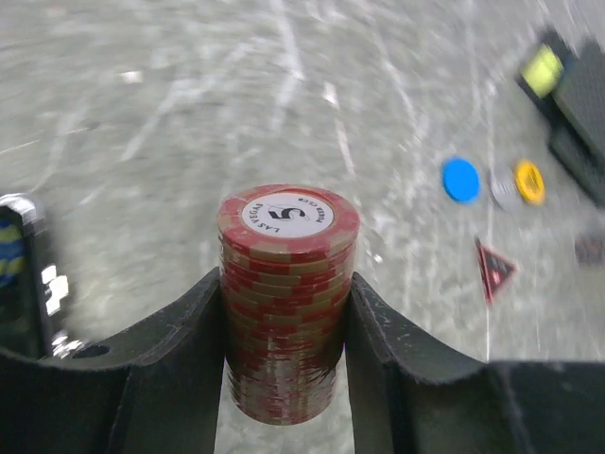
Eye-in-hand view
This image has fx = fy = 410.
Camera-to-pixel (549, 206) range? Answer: It's 0.497 m away.
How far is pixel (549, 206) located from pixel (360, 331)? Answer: I get 0.490 m.
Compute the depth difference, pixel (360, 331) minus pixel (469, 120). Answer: I'd say -0.364 m.
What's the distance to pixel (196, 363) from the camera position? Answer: Looks like 0.097 m.
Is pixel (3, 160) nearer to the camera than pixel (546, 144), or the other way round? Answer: Pixel (3, 160) is in front.
